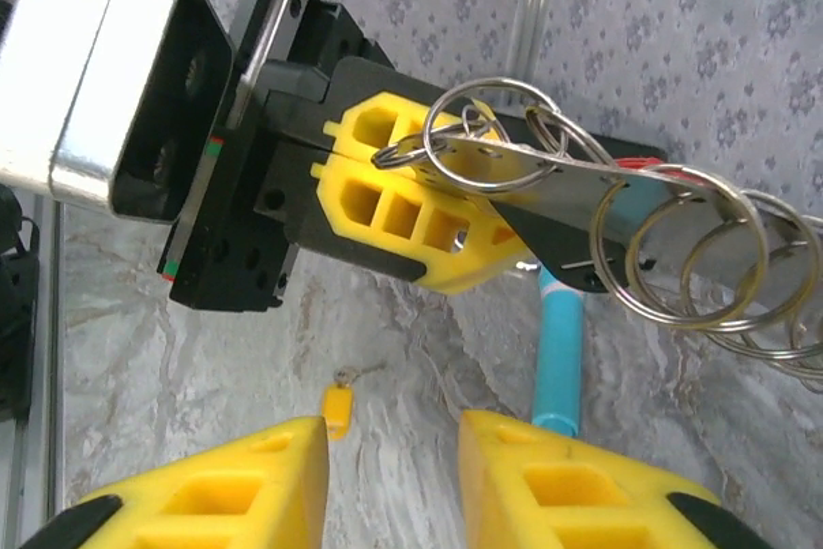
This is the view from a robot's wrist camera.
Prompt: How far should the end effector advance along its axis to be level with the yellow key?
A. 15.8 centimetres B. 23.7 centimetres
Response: B

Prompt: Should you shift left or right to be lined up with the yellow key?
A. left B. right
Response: A

